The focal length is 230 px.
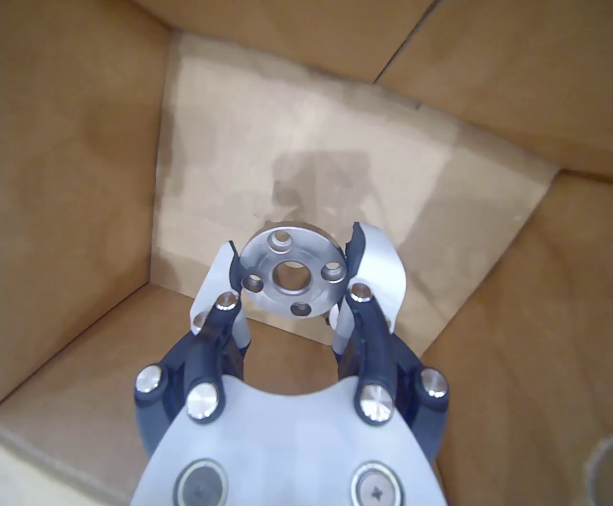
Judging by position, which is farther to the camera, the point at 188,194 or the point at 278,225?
the point at 188,194

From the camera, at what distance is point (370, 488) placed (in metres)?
0.04

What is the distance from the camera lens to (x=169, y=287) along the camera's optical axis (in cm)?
23.5

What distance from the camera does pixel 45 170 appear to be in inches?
4.17

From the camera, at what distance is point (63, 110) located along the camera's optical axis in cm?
10.3

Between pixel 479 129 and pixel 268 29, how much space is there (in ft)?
0.47

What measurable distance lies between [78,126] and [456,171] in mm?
234

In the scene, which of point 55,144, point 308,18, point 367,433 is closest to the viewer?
point 367,433

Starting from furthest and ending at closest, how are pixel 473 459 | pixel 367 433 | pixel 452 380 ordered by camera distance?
pixel 452 380 > pixel 473 459 > pixel 367 433

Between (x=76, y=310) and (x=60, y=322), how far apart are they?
0.044ft

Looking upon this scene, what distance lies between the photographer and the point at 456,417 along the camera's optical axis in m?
0.16

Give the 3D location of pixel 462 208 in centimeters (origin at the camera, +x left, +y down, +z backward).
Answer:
(-12.4, -2.7, -16.3)

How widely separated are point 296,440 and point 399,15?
0.12 m

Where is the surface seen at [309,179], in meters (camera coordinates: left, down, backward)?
(-0.009, -0.049, -0.173)

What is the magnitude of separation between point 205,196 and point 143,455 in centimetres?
17.7

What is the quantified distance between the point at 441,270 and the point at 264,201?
0.16 meters

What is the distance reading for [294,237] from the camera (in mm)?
106

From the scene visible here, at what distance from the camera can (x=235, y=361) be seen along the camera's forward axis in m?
0.08

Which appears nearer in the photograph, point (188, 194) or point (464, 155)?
point (464, 155)

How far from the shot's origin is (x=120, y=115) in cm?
13.6

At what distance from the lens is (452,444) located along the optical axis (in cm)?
15.2

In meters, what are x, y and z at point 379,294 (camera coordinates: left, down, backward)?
(-0.031, 0.019, -0.087)

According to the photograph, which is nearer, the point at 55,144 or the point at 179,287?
the point at 55,144
